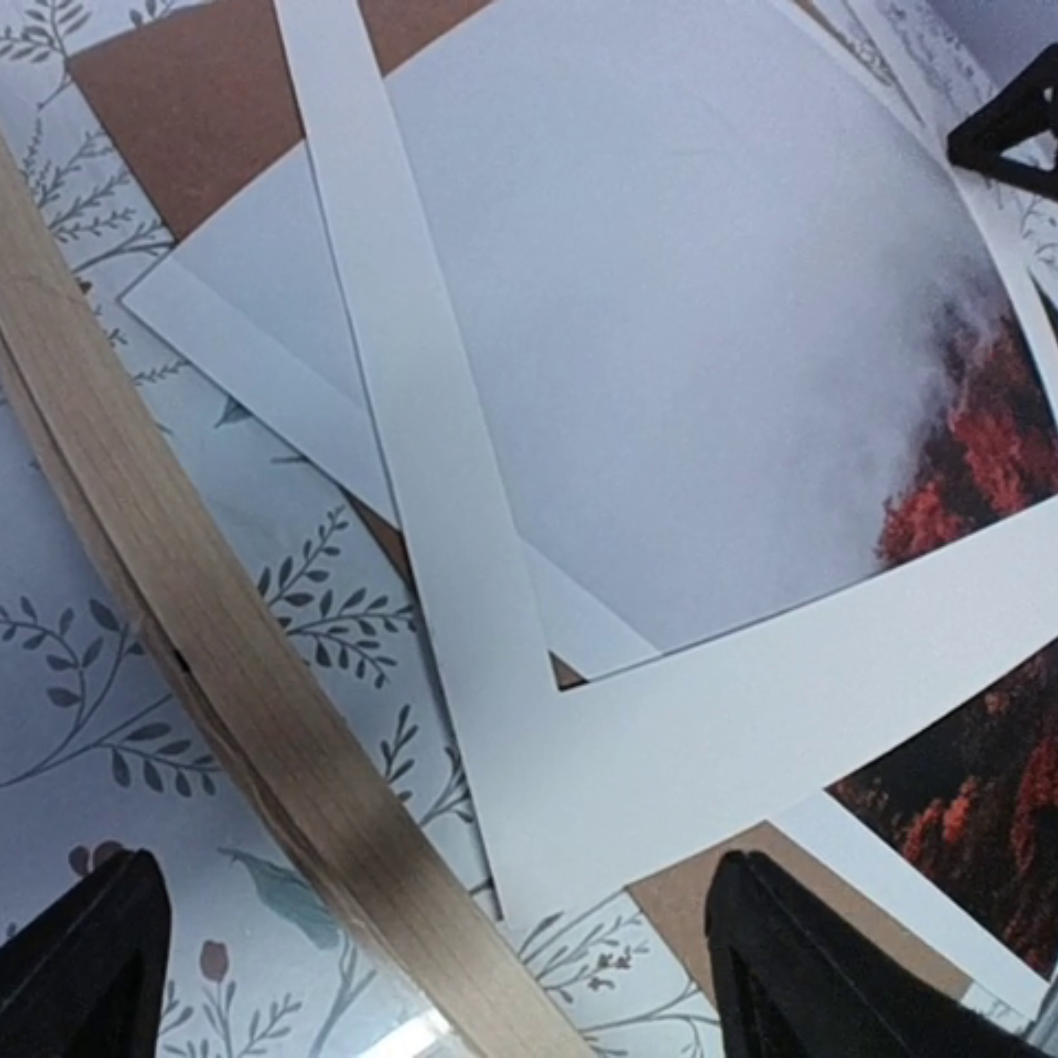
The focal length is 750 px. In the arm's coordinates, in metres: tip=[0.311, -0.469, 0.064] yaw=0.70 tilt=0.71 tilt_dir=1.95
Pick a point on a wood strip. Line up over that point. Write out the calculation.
Wood strip: pixel (283, 743)
Where the gripper would land: (388, 846)
Gap right in the picture ≈ -0.019 m
Gap up in the picture ≈ 0.020 m
Picture right, in the arm's axes = (cos(yaw), sin(yaw)) = (cos(0.70), sin(0.70)) = (0.765, 0.644)
Picture up, in the arm's axes = (-sin(yaw), cos(yaw)) = (-0.644, 0.765)
Move = gap right · picture right + gap up · picture up = -0.019 · (0.765, 0.644) + 0.020 · (-0.644, 0.765) = (-0.027, 0.003) m
Target = tip + move = (0.311, -0.469) + (-0.027, 0.003) = (0.284, -0.466) m
Distance to move = √((-0.027)² + 0.003²) = 0.027 m
Lined up to begin with (within 0.02 m)? 0.027 ≥ 0.02, so no
